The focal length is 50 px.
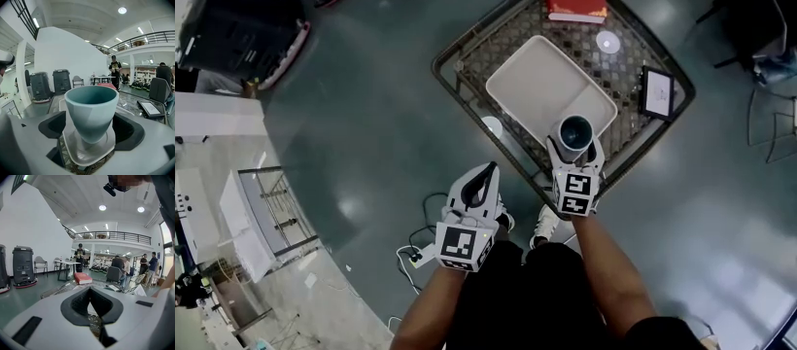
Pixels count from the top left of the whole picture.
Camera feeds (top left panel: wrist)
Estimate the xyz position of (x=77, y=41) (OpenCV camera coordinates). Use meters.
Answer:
(-0.480, -2.294, 2.017)

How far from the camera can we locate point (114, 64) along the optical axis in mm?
1833

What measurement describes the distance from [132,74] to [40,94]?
4.892 m

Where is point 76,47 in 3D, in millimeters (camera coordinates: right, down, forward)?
(-547, -1929, 2074)

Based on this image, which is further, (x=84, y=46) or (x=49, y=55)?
(x=84, y=46)

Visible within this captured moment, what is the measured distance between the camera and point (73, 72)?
2.319m

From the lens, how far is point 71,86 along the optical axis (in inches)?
93.83

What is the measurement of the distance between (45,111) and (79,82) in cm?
187.2

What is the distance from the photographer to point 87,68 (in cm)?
256.9

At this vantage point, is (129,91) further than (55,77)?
Yes

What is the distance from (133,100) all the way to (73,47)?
2.825m

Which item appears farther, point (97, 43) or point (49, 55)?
point (97, 43)

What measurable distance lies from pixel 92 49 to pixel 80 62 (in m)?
1.065

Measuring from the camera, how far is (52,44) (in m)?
1.628

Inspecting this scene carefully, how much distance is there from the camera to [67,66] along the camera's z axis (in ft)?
7.045

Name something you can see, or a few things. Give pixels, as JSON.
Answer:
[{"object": "teal cup", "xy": [91, 109]}, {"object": "white tray", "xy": [79, 154]}, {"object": "framed card", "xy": [151, 108]}]

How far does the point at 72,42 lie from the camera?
193.6 cm

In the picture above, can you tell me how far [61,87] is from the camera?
1610 mm
